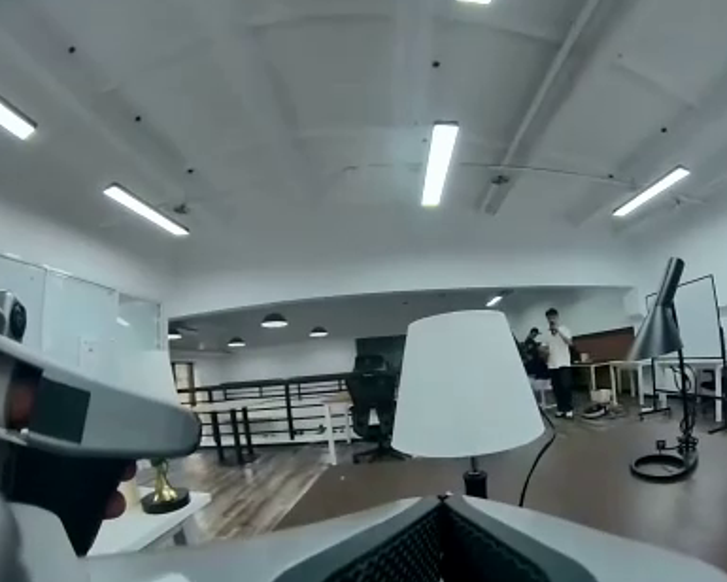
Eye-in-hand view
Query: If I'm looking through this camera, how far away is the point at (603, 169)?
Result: I'd say 8.8 feet.
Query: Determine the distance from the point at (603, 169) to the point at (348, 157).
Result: roughly 9.9 feet
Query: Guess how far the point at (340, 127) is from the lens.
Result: Somewhere near 9.6 feet.
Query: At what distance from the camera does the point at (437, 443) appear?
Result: Approximately 0.9 feet.
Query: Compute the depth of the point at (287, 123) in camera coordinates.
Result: Roughly 9.5 feet from the viewpoint.
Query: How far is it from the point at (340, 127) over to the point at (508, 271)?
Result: ~9.1 feet
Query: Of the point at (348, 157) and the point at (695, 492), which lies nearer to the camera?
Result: The point at (695, 492) is nearer.
